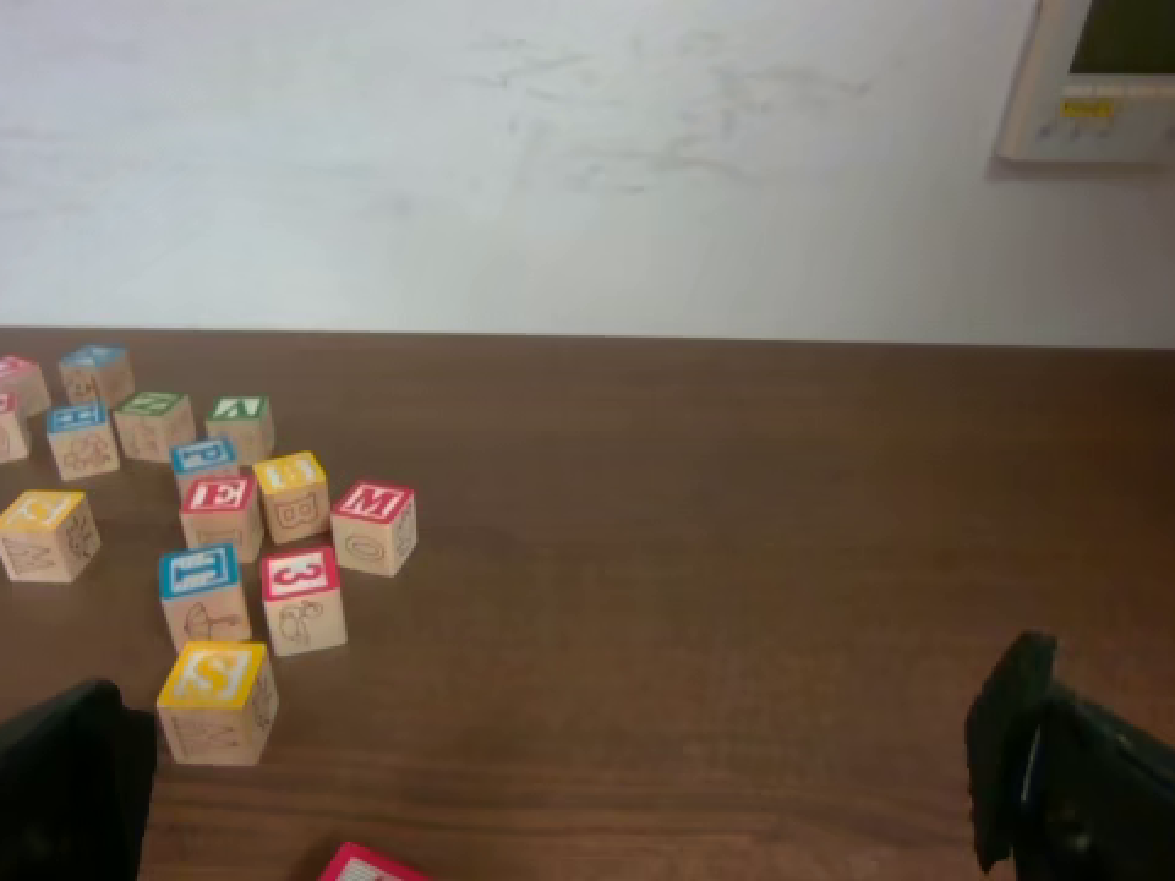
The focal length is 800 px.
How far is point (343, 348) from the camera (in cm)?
60.6
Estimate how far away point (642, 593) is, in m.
0.370
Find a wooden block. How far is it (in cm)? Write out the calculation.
Location: (219, 698)
Endpoints: (217, 642), (217, 764)
Size in the image = 764 - 642 = 122 px
True size ≈ 4.3 cm
Distance = focal length * true size / size in the image = 800 * 4.3 / 122 = 28.2 cm
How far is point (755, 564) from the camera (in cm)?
38.9
